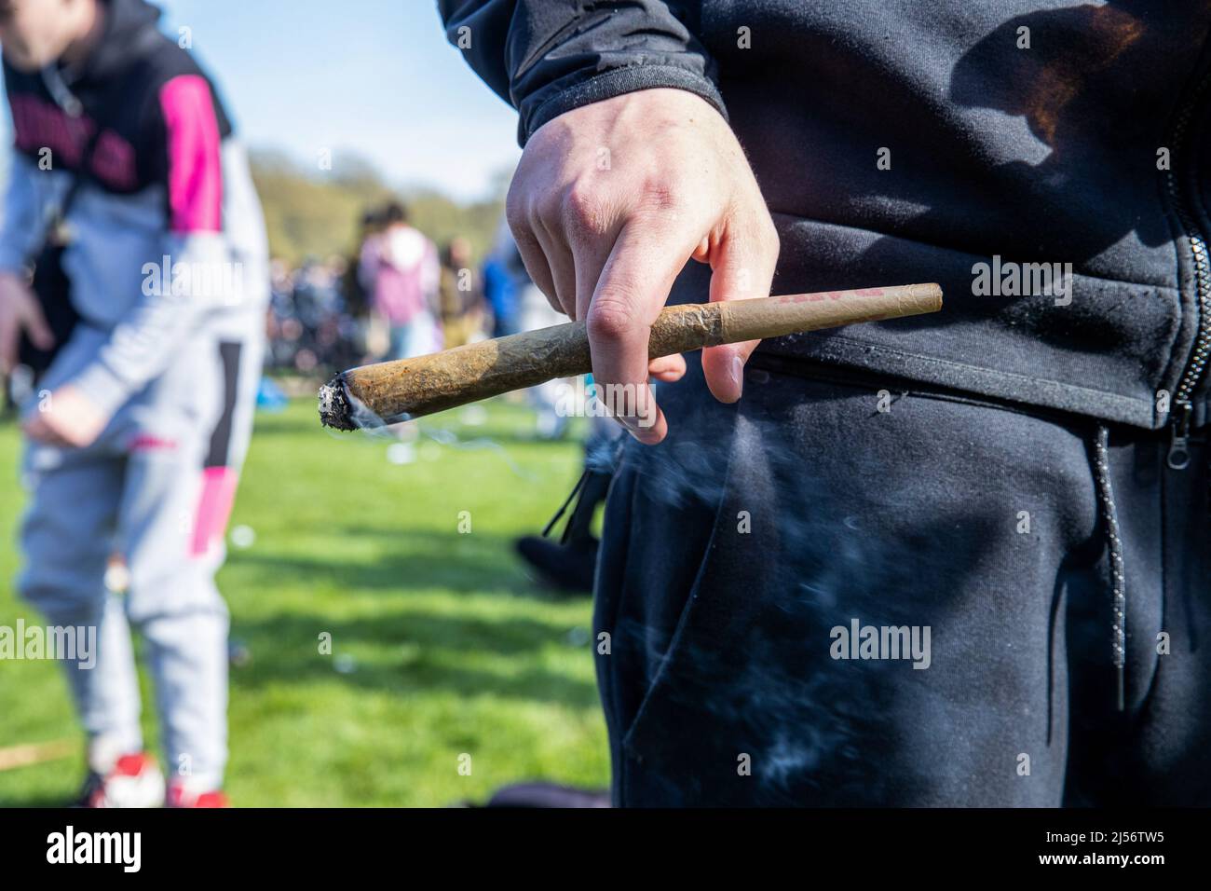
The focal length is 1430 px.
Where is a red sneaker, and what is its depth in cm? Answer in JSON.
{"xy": [125, 785], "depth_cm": 285.5}
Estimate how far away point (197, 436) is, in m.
2.81
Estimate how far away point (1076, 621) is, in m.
1.52
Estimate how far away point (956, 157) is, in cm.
147.1
